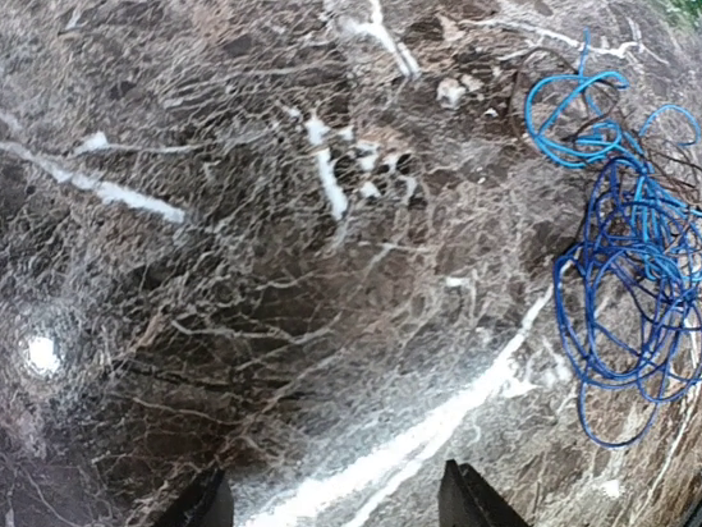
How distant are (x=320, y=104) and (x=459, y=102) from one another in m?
0.06

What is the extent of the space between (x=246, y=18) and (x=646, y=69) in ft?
0.93

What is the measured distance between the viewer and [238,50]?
14.7 centimetres

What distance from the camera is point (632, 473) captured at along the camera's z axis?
20.1 cm

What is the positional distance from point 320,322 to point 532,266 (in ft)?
0.33

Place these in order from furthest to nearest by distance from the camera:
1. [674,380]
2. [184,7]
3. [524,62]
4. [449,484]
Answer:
[674,380] → [524,62] → [184,7] → [449,484]

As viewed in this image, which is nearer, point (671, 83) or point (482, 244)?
point (482, 244)

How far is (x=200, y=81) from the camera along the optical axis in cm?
14.1

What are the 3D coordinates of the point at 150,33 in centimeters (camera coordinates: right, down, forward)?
(-7.4, -8.6, 13.6)

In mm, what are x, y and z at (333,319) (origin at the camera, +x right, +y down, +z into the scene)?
(-6, 19, 149)

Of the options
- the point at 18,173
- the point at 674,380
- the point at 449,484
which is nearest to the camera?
the point at 449,484

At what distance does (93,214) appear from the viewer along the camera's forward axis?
125mm

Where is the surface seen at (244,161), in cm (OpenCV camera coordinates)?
(-3.6, -3.5, 14.4)

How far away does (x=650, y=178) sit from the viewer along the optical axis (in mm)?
202

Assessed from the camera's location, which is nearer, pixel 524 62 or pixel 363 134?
pixel 363 134

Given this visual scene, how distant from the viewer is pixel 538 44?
0.21m

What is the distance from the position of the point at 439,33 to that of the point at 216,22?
100 millimetres

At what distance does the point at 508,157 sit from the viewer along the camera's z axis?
0.609 feet

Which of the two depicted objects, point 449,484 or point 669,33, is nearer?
point 449,484

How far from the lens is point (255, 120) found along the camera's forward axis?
0.15 meters

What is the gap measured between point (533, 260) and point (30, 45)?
0.23 m

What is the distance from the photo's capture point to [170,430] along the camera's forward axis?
0.13 m

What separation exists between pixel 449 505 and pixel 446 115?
0.15m
